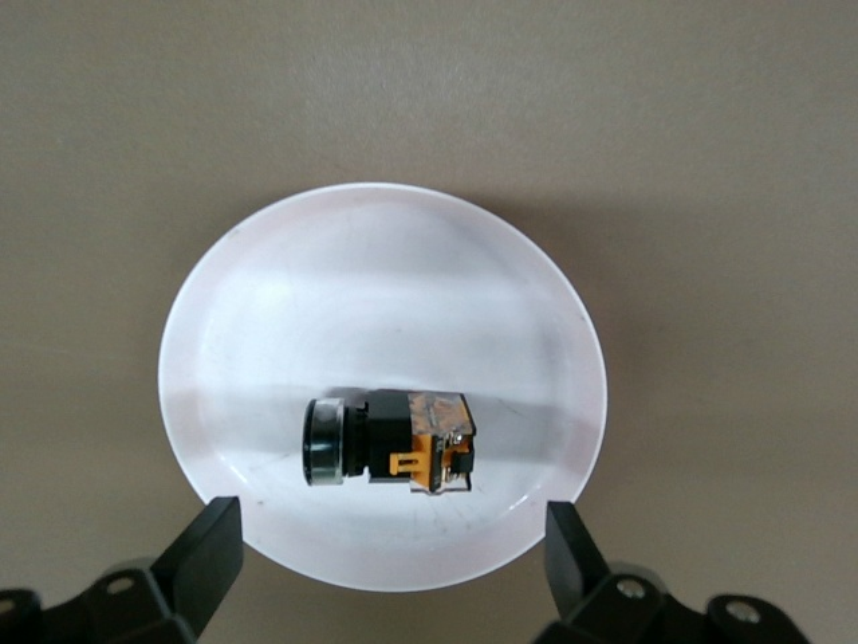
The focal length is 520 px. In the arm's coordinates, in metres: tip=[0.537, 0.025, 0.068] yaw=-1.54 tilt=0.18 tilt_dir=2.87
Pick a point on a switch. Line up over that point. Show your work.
Switch: pixel (390, 440)
Going straight down, the gripper lands at: (408, 453)
Gap right in the image ≈ -0.007 m
Gap up in the image ≈ 0.005 m
Image right, in the arm's axes = (cos(yaw), sin(yaw)) = (cos(-1.54), sin(-1.54)) = (0.031, -1.000)
Image up, in the arm's axes = (-sin(yaw), cos(yaw)) = (1.000, 0.031)
Move = gap right × image right + gap up × image up = -0.007 × (0.031, -1.000) + 0.005 × (1.000, 0.031) = (0.005, 0.007) m
New position = tip + move = (0.537, 0.025) + (0.005, 0.007) = (0.542, 0.032) m
Distance to move = √(0.005² + 0.007²) = 0.009 m
Lined up before the move (within 0.02 m)? 0.009 < 0.02, so yes
